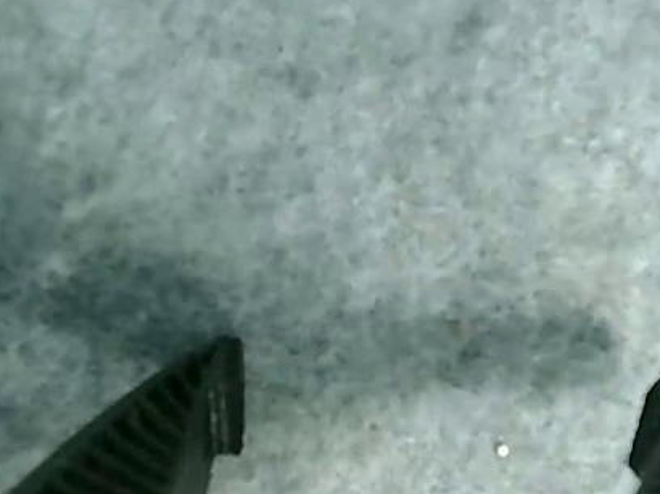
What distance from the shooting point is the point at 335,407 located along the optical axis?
0.412 feet

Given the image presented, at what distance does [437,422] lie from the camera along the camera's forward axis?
127 millimetres

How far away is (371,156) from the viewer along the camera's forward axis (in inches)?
4.62

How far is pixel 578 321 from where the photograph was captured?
125mm

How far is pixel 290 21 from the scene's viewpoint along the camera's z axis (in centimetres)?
11.3

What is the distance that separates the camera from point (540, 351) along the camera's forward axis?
126 mm

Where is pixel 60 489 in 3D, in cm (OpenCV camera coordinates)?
(-3.1, 2.8, 8.3)

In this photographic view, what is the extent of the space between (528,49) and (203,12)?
0.170 feet

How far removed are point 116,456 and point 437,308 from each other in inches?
2.25

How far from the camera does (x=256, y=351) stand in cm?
12.3

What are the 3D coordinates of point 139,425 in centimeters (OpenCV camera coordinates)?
(-2.5, 2.3, 9.5)

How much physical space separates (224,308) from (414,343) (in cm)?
3.3

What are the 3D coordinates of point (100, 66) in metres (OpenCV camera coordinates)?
(-0.036, -0.028, 0.112)

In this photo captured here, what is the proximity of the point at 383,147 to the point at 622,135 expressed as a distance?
39 mm

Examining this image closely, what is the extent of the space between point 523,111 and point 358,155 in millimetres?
28

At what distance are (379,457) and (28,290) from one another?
0.215 ft

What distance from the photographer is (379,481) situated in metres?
0.13

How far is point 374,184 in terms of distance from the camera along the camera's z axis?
11.8 cm
